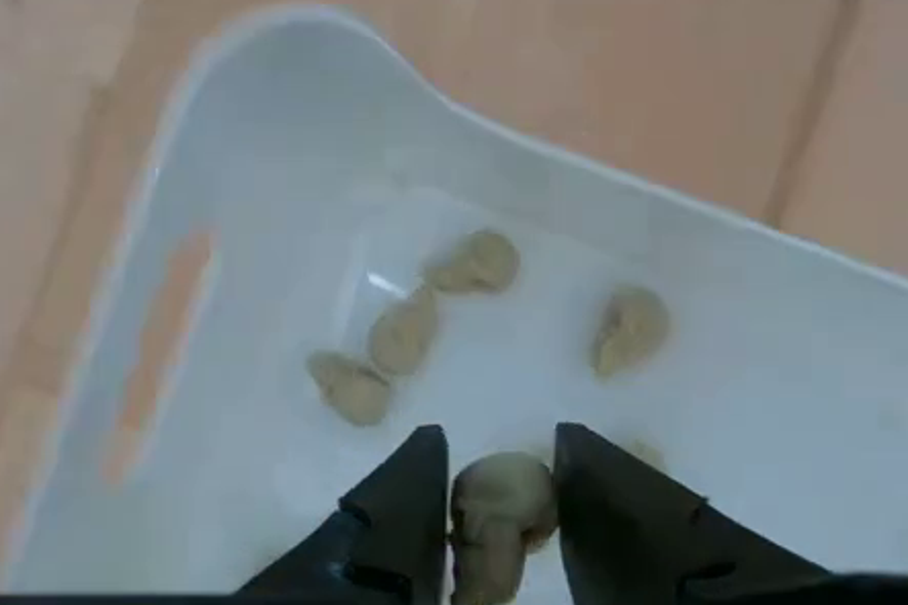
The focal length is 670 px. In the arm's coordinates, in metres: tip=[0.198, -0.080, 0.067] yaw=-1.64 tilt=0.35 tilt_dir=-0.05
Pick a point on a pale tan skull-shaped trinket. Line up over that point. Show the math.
Pale tan skull-shaped trinket: at (497, 530)
Going straight down, the gripper lands at: (484, 462)
Gap right in the image ≈ -0.001 m
Gap up in the image ≈ -0.006 m
Image right, in the arm's axes = (cos(yaw), sin(yaw)) = (cos(-1.64), sin(-1.64)) = (-0.069, -0.998)
Image up, in the arm's axes = (-sin(yaw), cos(yaw)) = (0.998, -0.069)
Move = gap right * image right + gap up * image up = -0.001 * (-0.069, -0.998) + (-0.006) * (0.998, -0.069) = (-0.006, 0.001) m
Goal = tip + move = (0.198, -0.080) + (-0.006, 0.001) = (0.192, -0.079) m
Distance to move = sqrt((-0.006)^2 + 0.001^2) = 0.006 m
Lined up already (within 0.02 m)? 0.006 < 0.02, so yes
